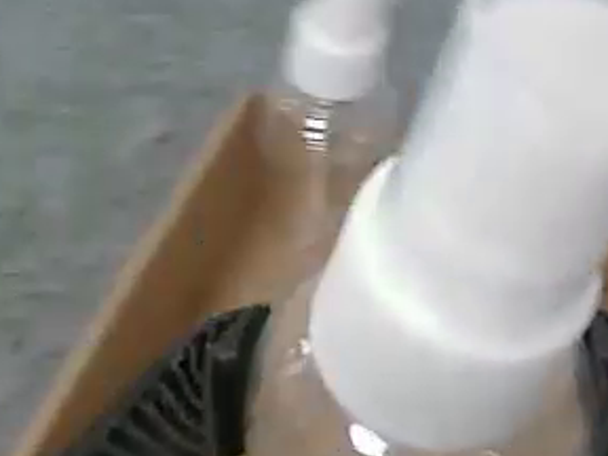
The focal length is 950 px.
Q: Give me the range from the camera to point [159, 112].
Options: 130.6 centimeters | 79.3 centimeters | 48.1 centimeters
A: 48.1 centimeters
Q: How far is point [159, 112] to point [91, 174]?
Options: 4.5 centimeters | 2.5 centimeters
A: 4.5 centimeters
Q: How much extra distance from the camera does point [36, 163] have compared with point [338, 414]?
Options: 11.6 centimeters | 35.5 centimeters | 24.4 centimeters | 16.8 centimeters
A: 35.5 centimeters
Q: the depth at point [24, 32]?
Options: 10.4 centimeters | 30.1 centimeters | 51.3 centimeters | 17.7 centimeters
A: 51.3 centimeters
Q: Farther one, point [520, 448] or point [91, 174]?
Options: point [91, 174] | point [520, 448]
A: point [91, 174]
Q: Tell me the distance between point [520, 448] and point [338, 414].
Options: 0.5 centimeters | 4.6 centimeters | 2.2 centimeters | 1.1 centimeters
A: 2.2 centimeters
